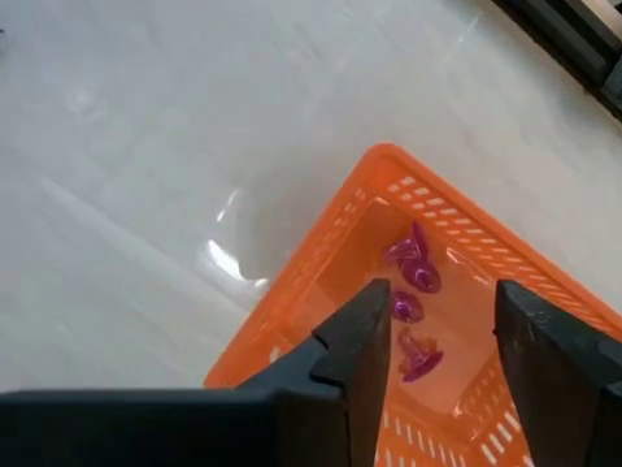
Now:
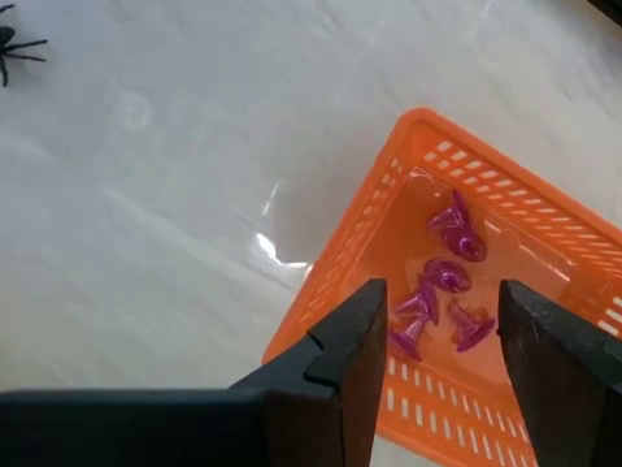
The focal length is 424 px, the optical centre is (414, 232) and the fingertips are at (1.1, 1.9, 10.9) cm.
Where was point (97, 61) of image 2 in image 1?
[56, 54]
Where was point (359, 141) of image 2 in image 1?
[322, 170]
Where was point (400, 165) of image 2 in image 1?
[363, 195]
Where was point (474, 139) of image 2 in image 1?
[437, 179]
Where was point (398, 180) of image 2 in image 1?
[359, 208]
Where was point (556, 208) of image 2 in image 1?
[509, 249]
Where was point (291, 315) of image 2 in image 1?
[243, 334]
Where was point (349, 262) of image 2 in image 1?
[303, 286]
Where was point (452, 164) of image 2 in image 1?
[414, 198]
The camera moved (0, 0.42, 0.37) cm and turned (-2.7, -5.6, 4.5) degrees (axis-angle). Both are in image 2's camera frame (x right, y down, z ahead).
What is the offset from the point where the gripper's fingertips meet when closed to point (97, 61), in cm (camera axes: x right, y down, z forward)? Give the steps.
Same point in image 1: (56, 54)
Lens distortion: small
With the camera's turn undone = (56, 54) rotated by (2.7, 5.6, -4.5) degrees = (104, 70)
Parallax in y = 70 - 61 = 9 px, too small to triangulate
Estimated depth: about 18.2 cm
Right of the camera: about -13.8 cm
Down from the camera: about -7.4 cm
From the fingertips = (right, down, depth) - fingertips = (-13.8, -7.4, 18.2) - (1.1, 1.9, 10.9) = (-14.9, -9.3, 7.3) cm
Would the fingertips close on that exact spot? no
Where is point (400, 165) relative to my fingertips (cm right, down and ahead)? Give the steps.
Same point in image 1: (363, 195)
Lens distortion: small, but the parallax is too slight for a reliable depth
Estimated depth: about 17.1 cm
Right of the camera = (x - centre x) * depth / focal length = (400 - 414) * 17.1 / 424 = -0.6 cm
Down from the camera = (y - centre y) * depth / focal length = (165 - 232) * 17.1 / 424 = -2.7 cm
From the fingertips = (right, down, depth) - fingertips = (-0.6, -2.7, 17.1) - (1.1, 1.9, 10.9) = (-1.7, -4.6, 6.2) cm
Would the fingertips close on that exact spot? no
